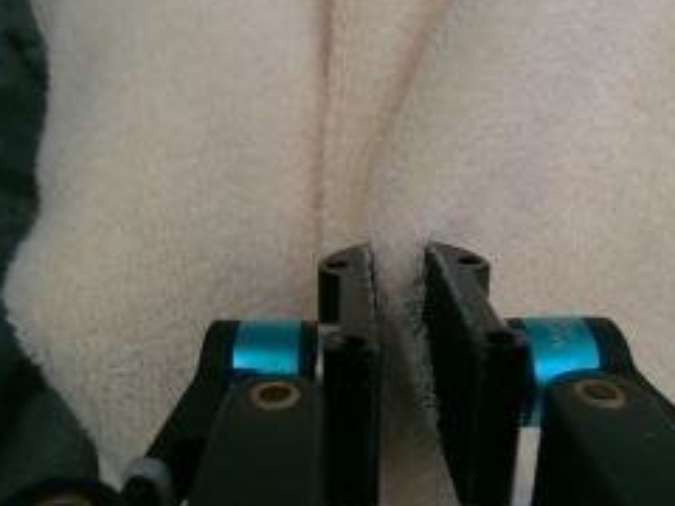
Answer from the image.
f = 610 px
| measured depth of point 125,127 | 0.138 m. |
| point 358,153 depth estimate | 0.147 m. |
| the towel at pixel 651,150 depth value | 0.165 m. |
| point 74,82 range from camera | 0.152 m. |
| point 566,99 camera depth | 0.153 m. |
